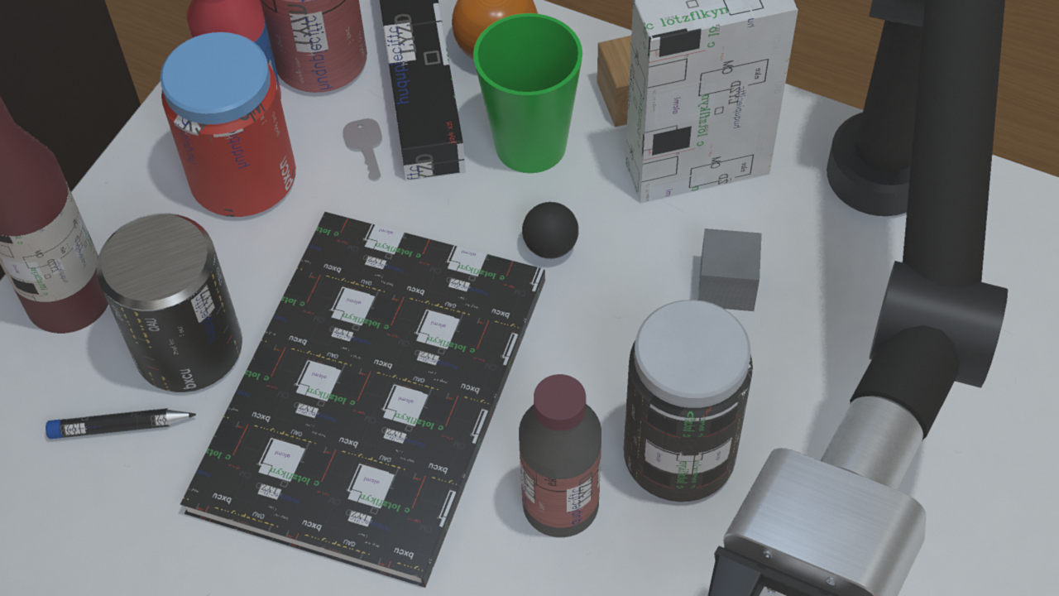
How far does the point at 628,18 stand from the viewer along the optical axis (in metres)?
2.375

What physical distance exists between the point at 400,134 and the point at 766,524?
464mm

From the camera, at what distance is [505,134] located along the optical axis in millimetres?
1124

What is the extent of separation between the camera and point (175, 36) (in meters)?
2.373

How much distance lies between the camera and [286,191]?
114.7 centimetres

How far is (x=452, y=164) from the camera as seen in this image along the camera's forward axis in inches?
45.40

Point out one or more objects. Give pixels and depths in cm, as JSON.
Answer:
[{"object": "book", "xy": [368, 398], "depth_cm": 104.4}, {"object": "bottle", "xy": [560, 459], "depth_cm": 91.9}]

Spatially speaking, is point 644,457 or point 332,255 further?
point 332,255

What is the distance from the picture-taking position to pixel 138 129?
119.2cm

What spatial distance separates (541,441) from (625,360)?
0.563 ft

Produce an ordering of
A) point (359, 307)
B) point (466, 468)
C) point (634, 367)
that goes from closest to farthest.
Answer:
point (634, 367) < point (466, 468) < point (359, 307)

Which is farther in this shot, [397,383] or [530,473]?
[397,383]

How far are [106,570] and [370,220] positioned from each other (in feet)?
1.013

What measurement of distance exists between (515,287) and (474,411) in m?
0.101

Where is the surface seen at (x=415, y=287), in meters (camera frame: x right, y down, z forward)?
(-0.078, -0.007, 1.091)

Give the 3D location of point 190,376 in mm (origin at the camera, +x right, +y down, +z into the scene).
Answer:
(-223, 51, 1045)

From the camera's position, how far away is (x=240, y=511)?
100.1 cm

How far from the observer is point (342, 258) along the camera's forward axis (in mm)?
1106
